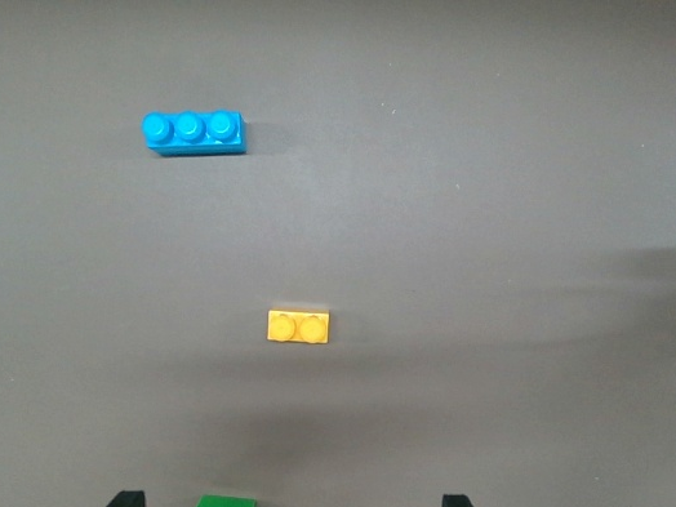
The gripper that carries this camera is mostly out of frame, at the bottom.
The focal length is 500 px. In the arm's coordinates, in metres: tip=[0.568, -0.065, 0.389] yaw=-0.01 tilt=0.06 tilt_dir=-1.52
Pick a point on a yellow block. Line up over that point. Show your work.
Yellow block: at (299, 327)
Spot straight below the gripper: (316, 323)
Error right in the image ≈ -0.018 m
Error up in the image ≈ -0.003 m
Image right, in the arm's axes = (cos(yaw), sin(yaw)) = (cos(-0.01), sin(-0.01)) = (1.000, -0.010)
Image up, in the arm's axes = (-sin(yaw), cos(yaw)) = (0.010, 1.000)
Move = error right × image right + error up × image up = -0.018 × (1.000, -0.010) + (-0.003) × (0.010, 1.000) = (-0.018, -0.003) m
Target = tip + move = (0.568, -0.065) + (-0.018, -0.003) = (0.550, -0.068) m
Length of the move = √((-0.018)² + (-0.003)²) = 0.018 m
Lined up to begin with (within 0.02 m)? 0.018 < 0.02, so yes
